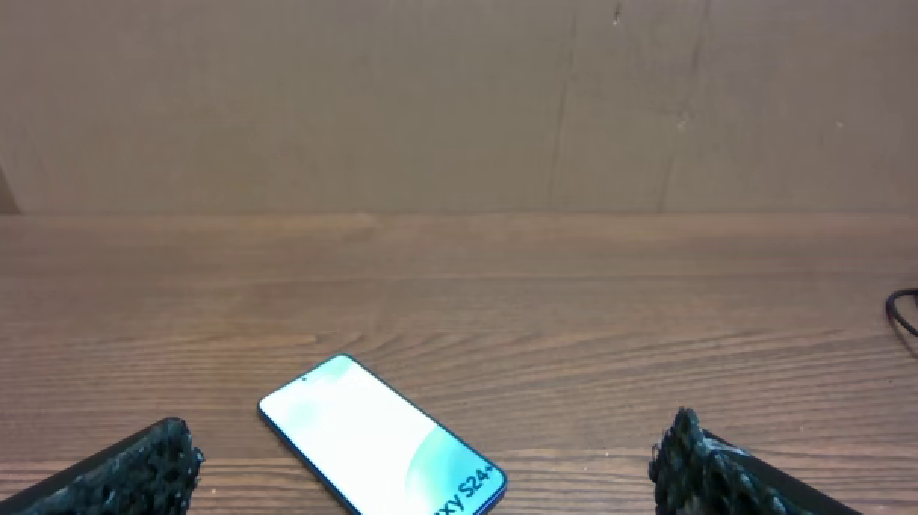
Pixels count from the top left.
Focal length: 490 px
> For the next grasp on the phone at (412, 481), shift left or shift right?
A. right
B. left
B. left
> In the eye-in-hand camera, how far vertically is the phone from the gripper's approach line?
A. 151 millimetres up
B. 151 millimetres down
B. 151 millimetres down
